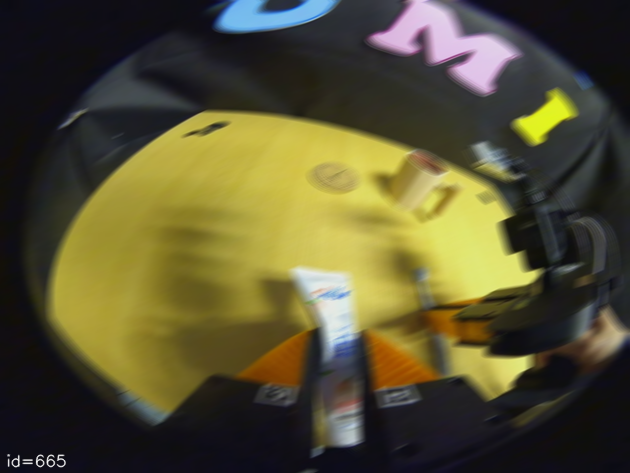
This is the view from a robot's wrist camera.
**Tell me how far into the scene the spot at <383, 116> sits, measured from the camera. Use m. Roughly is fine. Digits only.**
0.49

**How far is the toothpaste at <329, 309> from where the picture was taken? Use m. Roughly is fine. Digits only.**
0.13

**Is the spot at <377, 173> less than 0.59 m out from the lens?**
yes

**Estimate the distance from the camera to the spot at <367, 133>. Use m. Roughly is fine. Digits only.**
0.56

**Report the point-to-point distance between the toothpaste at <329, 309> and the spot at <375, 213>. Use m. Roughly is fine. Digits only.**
0.23

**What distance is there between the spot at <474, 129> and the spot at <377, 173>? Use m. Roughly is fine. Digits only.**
0.41

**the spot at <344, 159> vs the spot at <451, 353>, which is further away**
spot at <344, 159>

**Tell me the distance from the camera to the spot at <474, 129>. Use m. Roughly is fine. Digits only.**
0.42

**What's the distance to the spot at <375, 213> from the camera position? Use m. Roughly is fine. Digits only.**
0.32

